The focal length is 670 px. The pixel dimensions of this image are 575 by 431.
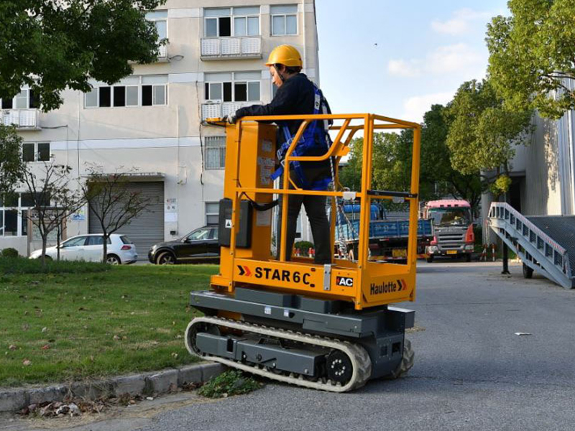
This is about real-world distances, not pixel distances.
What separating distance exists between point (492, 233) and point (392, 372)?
34092 millimetres

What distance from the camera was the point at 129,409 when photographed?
17.6 ft

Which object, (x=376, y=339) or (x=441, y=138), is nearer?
(x=376, y=339)

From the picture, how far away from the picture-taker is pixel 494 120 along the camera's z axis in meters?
34.2

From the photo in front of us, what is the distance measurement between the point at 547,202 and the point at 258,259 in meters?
30.9

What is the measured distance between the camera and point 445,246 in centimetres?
2972

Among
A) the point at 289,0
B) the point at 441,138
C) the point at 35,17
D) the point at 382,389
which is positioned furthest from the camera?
the point at 441,138

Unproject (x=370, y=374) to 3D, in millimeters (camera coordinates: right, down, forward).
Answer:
(700, 1343, 5625)

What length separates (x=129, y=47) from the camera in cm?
1628

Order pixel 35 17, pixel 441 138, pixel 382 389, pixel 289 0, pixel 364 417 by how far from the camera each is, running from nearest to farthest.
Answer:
pixel 364 417 → pixel 382 389 → pixel 35 17 → pixel 289 0 → pixel 441 138

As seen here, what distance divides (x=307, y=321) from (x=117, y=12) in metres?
12.6

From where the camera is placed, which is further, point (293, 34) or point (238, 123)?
point (293, 34)

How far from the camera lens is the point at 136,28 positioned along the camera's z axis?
16328 millimetres

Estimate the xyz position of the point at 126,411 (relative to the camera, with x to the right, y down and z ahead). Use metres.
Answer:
(-1.28, 1.56, 5.30)

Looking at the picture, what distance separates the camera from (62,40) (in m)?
14.1

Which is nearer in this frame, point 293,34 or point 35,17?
point 35,17

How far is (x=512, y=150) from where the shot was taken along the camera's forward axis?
3528cm

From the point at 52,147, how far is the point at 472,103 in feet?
73.9

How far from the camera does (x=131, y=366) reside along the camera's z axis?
5980mm

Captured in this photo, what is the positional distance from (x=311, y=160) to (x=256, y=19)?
101 ft

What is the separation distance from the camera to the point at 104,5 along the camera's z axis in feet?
53.0

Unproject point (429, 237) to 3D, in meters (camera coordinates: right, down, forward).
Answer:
(4.83, 0.75, 22.70)

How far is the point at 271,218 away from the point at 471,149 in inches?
1198
